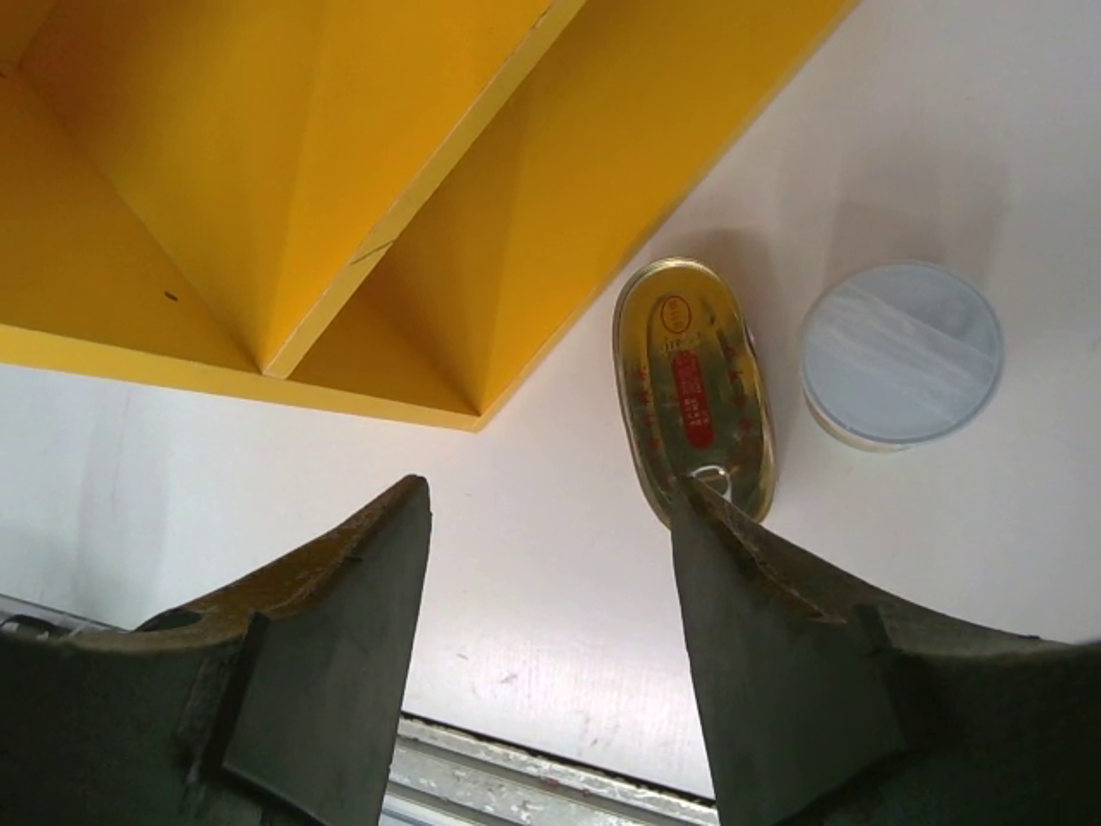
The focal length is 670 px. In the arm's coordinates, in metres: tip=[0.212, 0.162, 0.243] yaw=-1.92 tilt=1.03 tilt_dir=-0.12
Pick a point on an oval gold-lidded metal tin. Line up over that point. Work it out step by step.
Oval gold-lidded metal tin: pixel (694, 403)
Going straight down, the gripper lands at: (702, 481)
Offset right in the picture ≈ 0.002 m
Offset up in the picture ≈ 0.039 m
Picture right, in the arm's axes = (cos(yaw), sin(yaw)) = (cos(-1.92), sin(-1.92)) = (-0.342, -0.940)
Picture up, in the arm's axes = (-sin(yaw), cos(yaw)) = (0.940, -0.342)
Move = offset right * picture right + offset up * picture up = 0.002 * (-0.342, -0.940) + 0.039 * (0.940, -0.342) = (0.036, -0.015) m
Target = tip + move = (0.212, 0.162) + (0.036, -0.015) = (0.248, 0.147) m
Distance to move = sqrt(0.036^2 + (-0.015)^2) = 0.039 m
Already lined up (within 0.02 m)? 0.039 >= 0.02, so no
